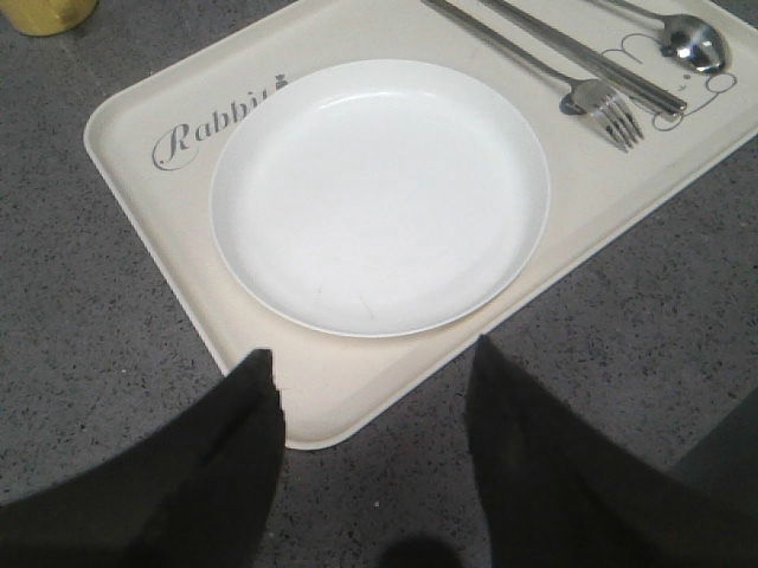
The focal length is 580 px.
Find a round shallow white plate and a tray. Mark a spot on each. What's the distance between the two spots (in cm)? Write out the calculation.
Round shallow white plate: at (380, 194), depth ≈ 33.2 cm
Tray: at (156, 136), depth ≈ 36.7 cm
Offset in the image plane ≈ 14.6 cm
Depth offset = 36.7 - 33.2 = 3.5 cm
Distance = √(offset in the image plane² + depth offset²) = √(14.6² + 3.5²) = 15.0 cm
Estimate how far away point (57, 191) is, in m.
0.354
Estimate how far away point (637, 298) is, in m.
0.291
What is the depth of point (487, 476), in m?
0.107
